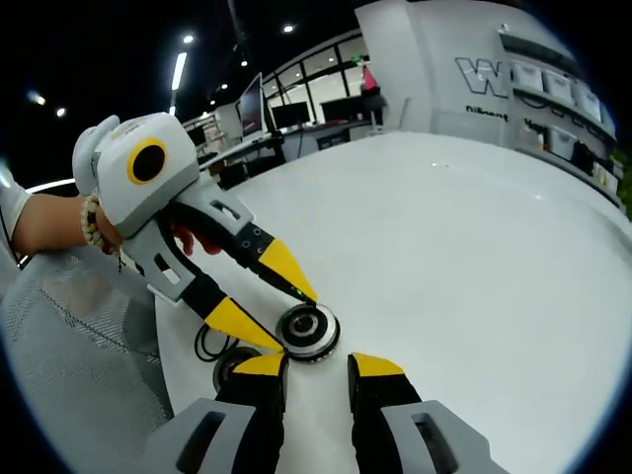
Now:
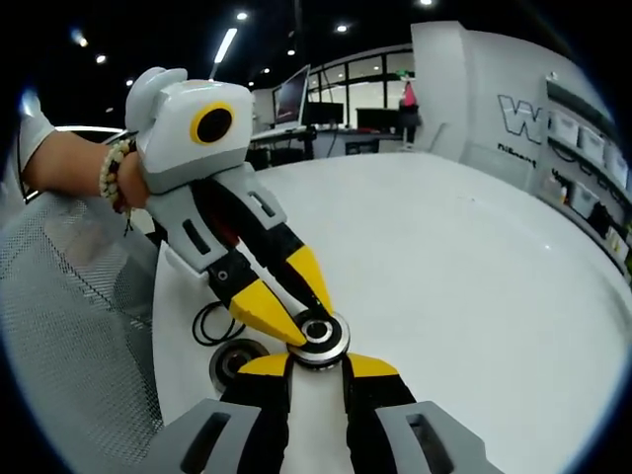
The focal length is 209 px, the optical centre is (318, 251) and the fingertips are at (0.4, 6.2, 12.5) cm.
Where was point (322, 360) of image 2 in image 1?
[313, 351]
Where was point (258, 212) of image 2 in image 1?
[223, 219]
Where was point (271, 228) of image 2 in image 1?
[238, 232]
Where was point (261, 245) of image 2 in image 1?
[235, 249]
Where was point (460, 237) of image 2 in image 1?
[439, 205]
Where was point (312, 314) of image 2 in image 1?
[297, 310]
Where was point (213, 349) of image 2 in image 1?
[215, 362]
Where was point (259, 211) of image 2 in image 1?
[224, 218]
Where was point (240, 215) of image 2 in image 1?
[210, 227]
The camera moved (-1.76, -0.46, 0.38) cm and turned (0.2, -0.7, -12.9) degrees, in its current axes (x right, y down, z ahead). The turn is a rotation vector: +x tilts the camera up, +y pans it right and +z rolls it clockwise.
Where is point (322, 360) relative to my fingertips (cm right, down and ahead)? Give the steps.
Same point in image 1: (313, 351)
Lens distortion: too large to triangulate
Depth ≈ 11.1 cm
Right of the camera ≈ 0.3 cm
Down from the camera ≈ 6.4 cm
From the fingertips = (right, down, depth) − fingertips = (0.3, 6.4, 11.1) − (0.4, 6.2, 12.5) = (-0.1, 0.2, -1.4) cm
Between the fingers? yes
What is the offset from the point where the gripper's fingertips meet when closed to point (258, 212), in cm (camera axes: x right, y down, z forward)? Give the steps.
Same point in image 1: (223, 219)
Lens distortion: too large to triangulate
Depth ≈ 13.3 cm
Right of the camera ≈ -4.0 cm
Down from the camera ≈ -2.6 cm
From the fingertips = (right, down, depth) − fingertips = (-4.0, -2.6, 13.3) − (0.4, 6.2, 12.5) = (-4.4, -8.8, 0.8) cm
Between the fingers? no
